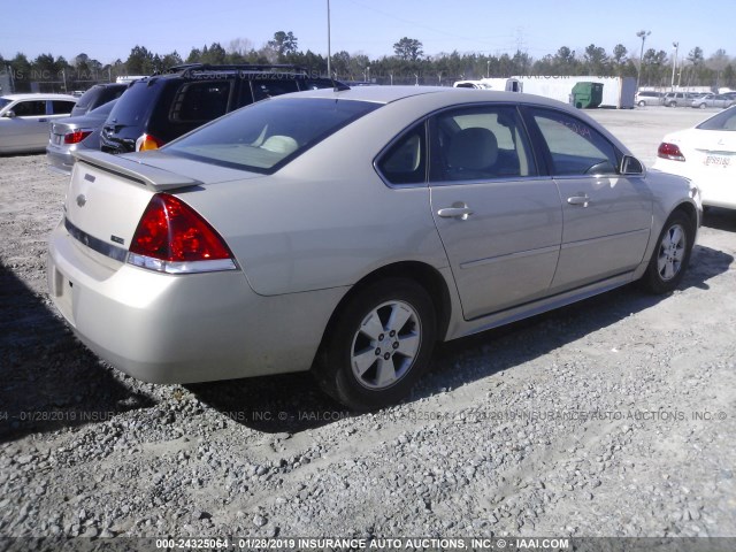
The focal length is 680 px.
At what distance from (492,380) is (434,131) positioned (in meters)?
1.51

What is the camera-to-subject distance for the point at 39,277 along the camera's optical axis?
5703 mm

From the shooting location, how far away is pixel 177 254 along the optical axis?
289 cm

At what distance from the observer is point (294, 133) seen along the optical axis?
367 cm

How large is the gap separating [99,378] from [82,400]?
9.8 inches

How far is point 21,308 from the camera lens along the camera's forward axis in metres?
4.93

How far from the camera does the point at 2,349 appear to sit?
418cm

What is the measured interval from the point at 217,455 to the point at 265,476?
0.97 ft

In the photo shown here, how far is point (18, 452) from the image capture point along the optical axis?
316cm

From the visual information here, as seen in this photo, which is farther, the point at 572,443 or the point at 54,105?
the point at 54,105

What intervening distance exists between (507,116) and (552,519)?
2.49m

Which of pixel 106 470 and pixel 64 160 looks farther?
pixel 64 160

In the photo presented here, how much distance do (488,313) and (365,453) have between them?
4.20 ft

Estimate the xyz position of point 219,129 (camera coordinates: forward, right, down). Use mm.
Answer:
(4176, -912, -897)

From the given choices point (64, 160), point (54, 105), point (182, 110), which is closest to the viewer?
point (182, 110)

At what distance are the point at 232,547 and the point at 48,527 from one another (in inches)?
29.1

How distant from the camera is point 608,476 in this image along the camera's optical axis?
10.3 ft

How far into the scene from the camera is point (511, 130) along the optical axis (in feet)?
14.2

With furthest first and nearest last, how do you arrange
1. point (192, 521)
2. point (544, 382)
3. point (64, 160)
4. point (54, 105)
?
point (54, 105) > point (64, 160) > point (544, 382) > point (192, 521)

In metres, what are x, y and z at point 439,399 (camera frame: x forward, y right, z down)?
(3.84, 0.40, 0.70)

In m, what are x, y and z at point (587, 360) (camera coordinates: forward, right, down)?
(4.39, 1.41, 0.54)

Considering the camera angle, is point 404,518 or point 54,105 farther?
point 54,105

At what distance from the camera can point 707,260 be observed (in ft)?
22.6
